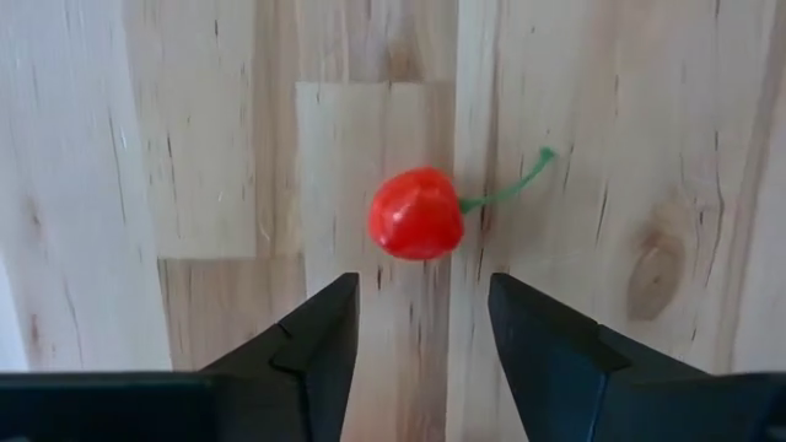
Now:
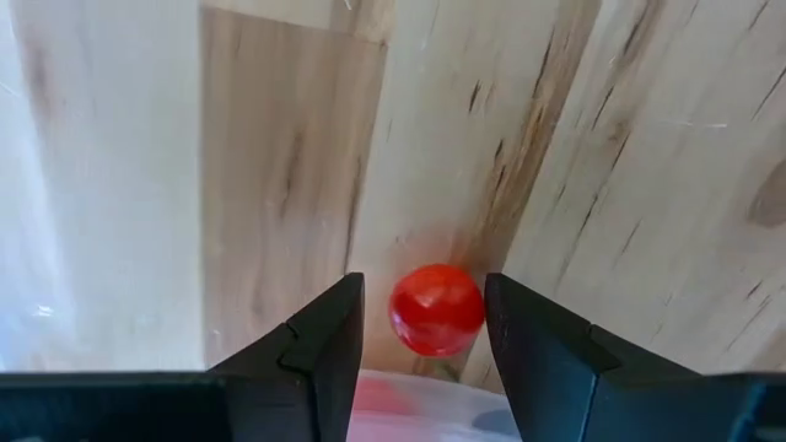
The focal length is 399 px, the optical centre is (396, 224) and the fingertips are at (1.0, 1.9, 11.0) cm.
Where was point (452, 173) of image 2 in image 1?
[380, 338]
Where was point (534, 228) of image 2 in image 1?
[461, 368]
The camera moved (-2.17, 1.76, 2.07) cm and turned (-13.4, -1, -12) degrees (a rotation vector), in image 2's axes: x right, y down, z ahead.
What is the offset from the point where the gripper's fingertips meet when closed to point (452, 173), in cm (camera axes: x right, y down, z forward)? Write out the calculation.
In image 1: (380, 338)
Lens distortion: small
Corrected for the turn = (380, 338) rotated by (13.4, 1, 12) degrees = (374, 238)
Disparity in x = 374 - 452 = -78 px
Pixels from centre = 374 - 396 = -22 px
Depth = (focal length * move right - pixels from centre * move ahead) / disparity = (399 * (-2.17) - (-22) * 2.07) / (-78) = (-865.83 - (-45.54)) / (-78) = -820.29 / (-78) = 10.5 cm
Right of the camera = (x - centre x) * depth / focal length = (452 - 396) * 10.5 / 399 = 1.5 cm
Down from the camera = (y - centre y) * depth / focal length = (173 - 224) * 10.5 / 399 = -1.3 cm
From the fingertips = (right, down, depth) - fingertips = (1.5, -1.3, 10.5) - (1.0, 1.9, 11.0) = (0.5, -3.2, -0.5) cm
Would the fingertips close on that exact spot? no
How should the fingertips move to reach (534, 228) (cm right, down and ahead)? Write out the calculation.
In image 1: (461, 368)
Lens distortion: small
Corrected for the turn = (461, 368) rotated by (13.4, 1, 12) degrees = (444, 280)
Disparity in x = 444 - 534 = -90 px
Pixels from centre = 444 - 396 = 48 px
Depth = (focal length * move right - pixels from centre * move ahead) / disparity = (399 * (-2.17) - 48 * 2.07) / (-90) = (-865.83 - 99.36) / (-90) = -965.19 / (-90) = 10.7 cm
Right of the camera = (x - centre x) * depth / focal length = (534 - 396) * 10.7 / 399 = 3.7 cm
Down from the camera = (y - centre y) * depth / focal length = (228 - 224) * 10.7 / 399 = 0.1 cm
From the fingertips = (right, down, depth) - fingertips = (3.7, 0.1, 10.7) - (1.0, 1.9, 11.0) = (2.7, -1.8, -0.3) cm
Would the fingertips close on that exact spot? maybe
